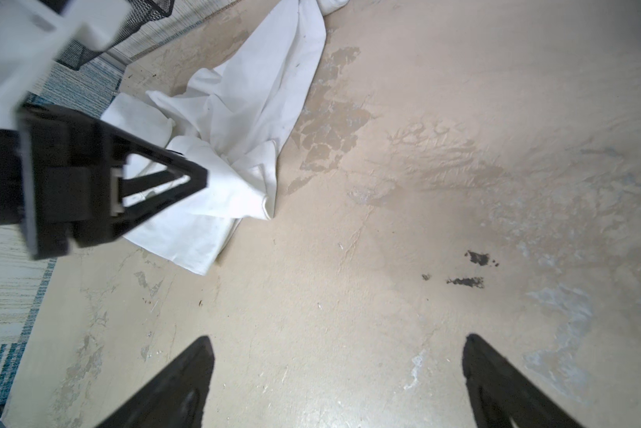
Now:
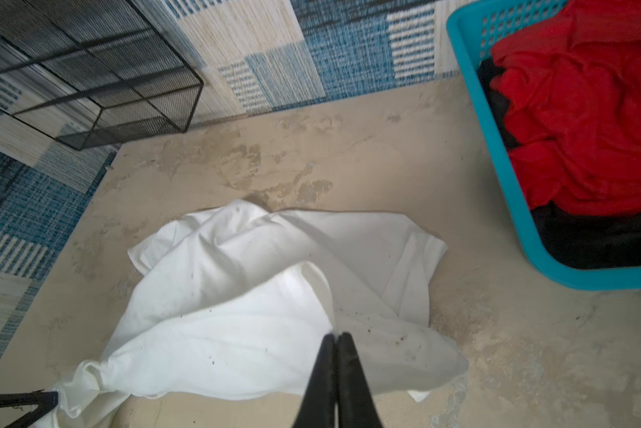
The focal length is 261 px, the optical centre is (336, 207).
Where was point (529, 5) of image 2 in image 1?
out of view
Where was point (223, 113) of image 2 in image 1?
[222, 0]
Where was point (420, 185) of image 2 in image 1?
[500, 16]
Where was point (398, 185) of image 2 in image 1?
[462, 27]
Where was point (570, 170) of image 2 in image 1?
out of view
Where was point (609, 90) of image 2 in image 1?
out of view
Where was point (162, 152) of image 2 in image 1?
[162, 63]
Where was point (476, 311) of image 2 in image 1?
[612, 193]
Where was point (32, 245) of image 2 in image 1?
hidden
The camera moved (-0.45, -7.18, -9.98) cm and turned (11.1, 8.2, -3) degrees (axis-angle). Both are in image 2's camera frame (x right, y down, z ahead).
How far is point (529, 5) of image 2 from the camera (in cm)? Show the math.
In image 1: out of view, so can't triangulate
Estimated depth ≈ 34.2 cm
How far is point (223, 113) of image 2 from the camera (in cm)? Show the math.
In image 1: (222, 0)
Lens distortion: small, but non-square pixels can throw off triangulation
Estimated depth ≈ 61.4 cm
